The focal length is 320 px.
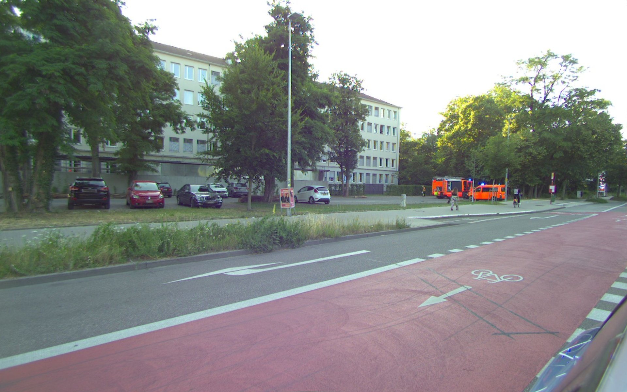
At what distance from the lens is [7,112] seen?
10620 millimetres

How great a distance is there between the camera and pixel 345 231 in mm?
10324

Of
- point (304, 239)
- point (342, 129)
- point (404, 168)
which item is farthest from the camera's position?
point (404, 168)

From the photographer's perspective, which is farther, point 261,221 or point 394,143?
point 394,143

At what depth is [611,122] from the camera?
4346cm

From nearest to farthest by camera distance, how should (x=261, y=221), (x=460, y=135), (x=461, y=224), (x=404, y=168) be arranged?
(x=261, y=221), (x=461, y=224), (x=460, y=135), (x=404, y=168)

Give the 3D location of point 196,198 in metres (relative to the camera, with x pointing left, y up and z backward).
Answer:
(6.73, -0.38, -19.26)

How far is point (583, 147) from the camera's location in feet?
146

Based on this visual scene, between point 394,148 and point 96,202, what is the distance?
196ft

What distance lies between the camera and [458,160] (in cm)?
6134

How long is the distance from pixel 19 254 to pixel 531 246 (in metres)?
11.6

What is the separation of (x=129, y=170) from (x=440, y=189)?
3951cm

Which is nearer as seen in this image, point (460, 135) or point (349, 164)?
point (349, 164)

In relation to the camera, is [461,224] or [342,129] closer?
[461,224]

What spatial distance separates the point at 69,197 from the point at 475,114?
57854mm

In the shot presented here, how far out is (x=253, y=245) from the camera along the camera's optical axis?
26.1ft

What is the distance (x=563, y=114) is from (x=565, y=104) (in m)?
9.03

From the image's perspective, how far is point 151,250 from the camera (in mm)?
6688

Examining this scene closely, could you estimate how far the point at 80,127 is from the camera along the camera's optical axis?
610 inches

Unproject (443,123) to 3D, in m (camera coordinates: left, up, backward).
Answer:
(-29.91, 14.64, -72.38)

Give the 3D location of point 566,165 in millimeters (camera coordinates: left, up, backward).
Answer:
(-38000, 3834, -47904)

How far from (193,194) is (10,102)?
9.65m

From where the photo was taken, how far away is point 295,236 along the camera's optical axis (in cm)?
894
